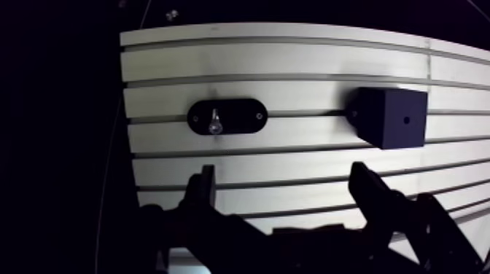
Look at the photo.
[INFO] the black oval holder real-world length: 10.5 cm
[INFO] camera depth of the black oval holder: 35.9 cm
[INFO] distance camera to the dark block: 30.8 cm
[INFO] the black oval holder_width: 4.6 cm
